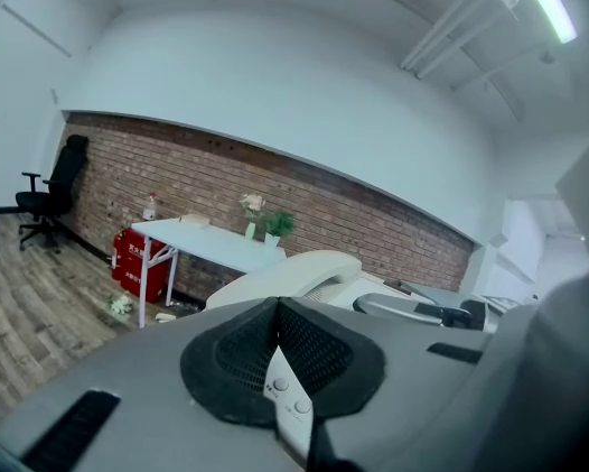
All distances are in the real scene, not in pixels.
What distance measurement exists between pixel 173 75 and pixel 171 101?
280 mm

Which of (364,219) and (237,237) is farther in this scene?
(364,219)

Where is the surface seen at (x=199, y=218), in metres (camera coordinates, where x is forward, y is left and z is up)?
(1.080, 0.667, 0.117)

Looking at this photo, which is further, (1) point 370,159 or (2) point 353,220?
(2) point 353,220

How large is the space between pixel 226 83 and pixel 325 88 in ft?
2.508

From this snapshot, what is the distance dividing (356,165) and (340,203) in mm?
320

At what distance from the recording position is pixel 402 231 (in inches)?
57.32

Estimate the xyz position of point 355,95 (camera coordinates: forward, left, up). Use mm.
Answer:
(1057, -519, 1094)

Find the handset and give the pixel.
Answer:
(299, 270)

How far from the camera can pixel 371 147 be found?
3.764 ft

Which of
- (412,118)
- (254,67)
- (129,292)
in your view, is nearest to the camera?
(254,67)

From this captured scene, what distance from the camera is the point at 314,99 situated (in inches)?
40.28

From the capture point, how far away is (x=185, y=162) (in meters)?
1.093

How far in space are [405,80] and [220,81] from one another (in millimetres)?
1696

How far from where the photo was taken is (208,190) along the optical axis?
3.807ft

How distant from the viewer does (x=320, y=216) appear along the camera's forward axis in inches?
51.90

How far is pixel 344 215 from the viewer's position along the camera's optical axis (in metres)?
1.345

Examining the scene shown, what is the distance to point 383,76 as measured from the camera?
3.439ft
